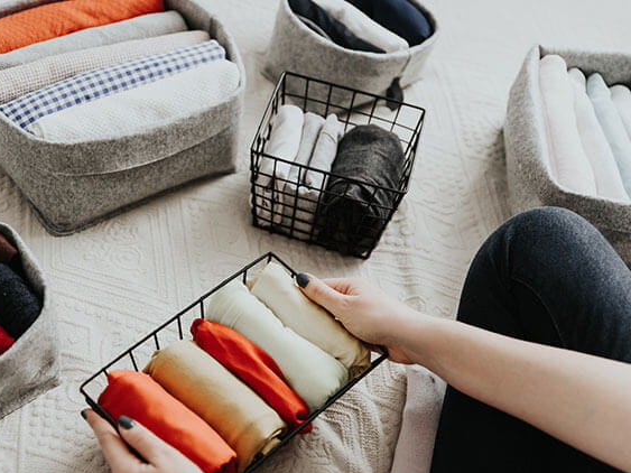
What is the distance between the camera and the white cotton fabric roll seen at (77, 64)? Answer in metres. About 1.33 m from the camera.
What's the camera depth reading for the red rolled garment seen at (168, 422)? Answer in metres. Close to 1.02 m.
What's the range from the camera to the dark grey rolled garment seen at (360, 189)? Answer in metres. Around 1.27 m.
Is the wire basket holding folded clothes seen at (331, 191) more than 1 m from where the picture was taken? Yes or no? Yes.
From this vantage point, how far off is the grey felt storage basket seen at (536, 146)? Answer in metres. Looks like 1.34 m.
